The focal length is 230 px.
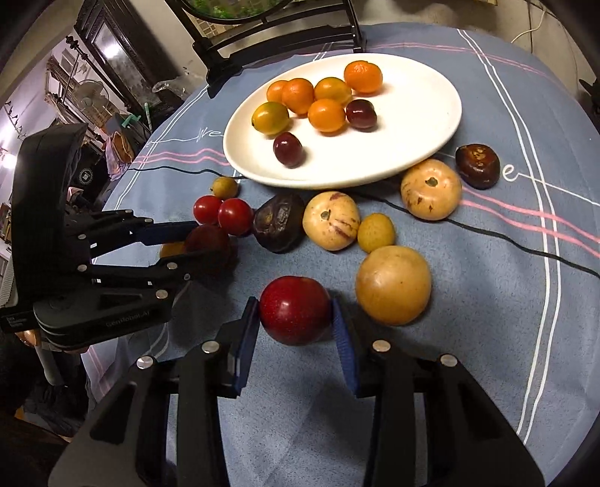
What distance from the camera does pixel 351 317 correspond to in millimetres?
99

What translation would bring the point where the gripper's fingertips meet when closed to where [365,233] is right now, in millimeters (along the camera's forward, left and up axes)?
(11, -41, 43)

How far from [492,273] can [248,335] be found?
152 mm

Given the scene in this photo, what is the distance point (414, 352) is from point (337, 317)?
59 mm

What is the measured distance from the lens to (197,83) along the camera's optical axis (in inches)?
38.61

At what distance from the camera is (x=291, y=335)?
0.103 meters

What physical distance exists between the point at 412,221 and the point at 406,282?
61 millimetres

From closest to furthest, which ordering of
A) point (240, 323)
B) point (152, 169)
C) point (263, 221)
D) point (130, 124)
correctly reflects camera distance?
point (240, 323), point (263, 221), point (152, 169), point (130, 124)

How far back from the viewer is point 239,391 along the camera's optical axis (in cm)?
6.6

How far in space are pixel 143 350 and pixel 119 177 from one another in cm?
210.5

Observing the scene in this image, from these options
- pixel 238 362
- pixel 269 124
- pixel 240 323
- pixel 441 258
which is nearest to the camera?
pixel 238 362

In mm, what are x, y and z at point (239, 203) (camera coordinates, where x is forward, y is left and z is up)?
(189, 49, 35)

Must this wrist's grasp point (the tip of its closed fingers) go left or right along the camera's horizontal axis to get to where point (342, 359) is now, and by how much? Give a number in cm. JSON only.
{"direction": "right", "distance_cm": 1.8}

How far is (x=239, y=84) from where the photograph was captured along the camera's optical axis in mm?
386

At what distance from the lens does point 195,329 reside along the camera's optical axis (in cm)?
17.6

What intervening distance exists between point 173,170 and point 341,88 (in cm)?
27.0

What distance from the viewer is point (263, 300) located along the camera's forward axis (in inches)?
4.41

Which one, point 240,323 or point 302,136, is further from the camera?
point 302,136

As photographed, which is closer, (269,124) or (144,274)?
(144,274)

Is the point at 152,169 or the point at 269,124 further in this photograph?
the point at 152,169

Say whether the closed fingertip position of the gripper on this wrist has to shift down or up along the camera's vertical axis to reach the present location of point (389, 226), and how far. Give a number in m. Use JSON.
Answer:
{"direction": "up", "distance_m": 0.048}

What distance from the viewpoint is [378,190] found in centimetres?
17.1

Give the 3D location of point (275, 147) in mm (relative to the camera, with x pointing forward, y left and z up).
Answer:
(191, 19, 86)

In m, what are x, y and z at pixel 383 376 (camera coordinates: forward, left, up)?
(0.063, -0.029, -0.044)

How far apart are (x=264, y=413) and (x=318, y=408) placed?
0.040 metres

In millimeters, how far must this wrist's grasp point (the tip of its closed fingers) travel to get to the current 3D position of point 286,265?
51

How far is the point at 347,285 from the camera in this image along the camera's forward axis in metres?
0.149
